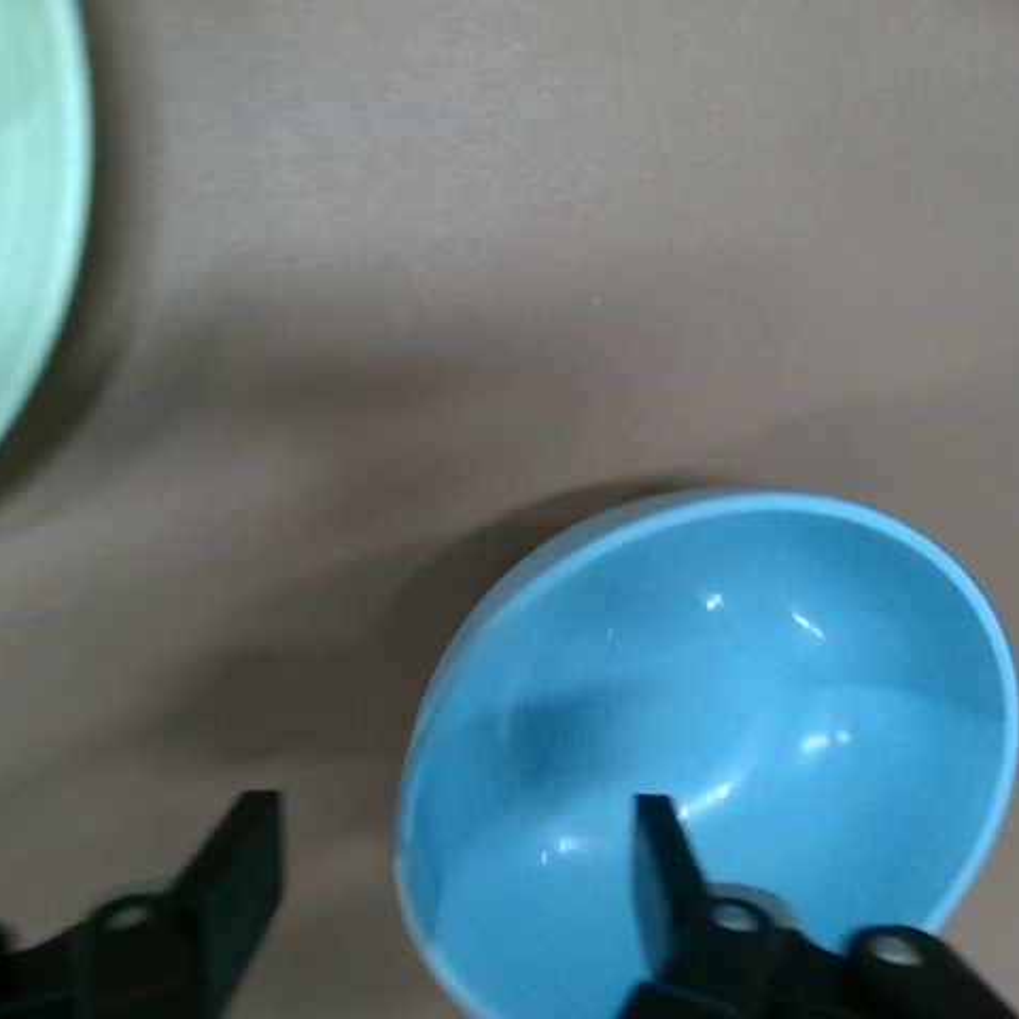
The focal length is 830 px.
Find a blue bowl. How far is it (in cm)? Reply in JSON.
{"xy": [756, 703], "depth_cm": 21.8}
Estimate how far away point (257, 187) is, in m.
0.176
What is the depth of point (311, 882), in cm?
22.4
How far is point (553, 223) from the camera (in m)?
0.188
